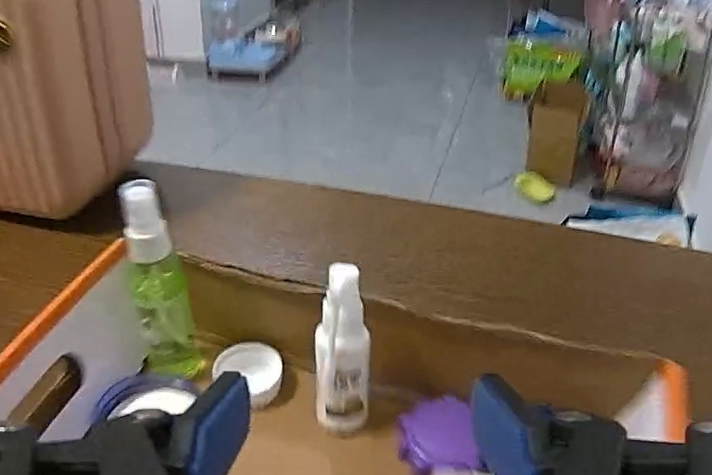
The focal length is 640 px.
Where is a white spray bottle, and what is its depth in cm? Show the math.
Pixel: (342, 361)
Opposite edges: (314, 348), (370, 348)
Apparent size = 370 − 314 = 56 px
Physical size ≈ 2.7 cm
Distance = focal length × physical size / apparent size = 640 × 2.7 / 56 = 30.9 cm
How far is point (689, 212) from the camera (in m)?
1.69
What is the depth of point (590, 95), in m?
2.00
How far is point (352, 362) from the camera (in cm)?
30.4
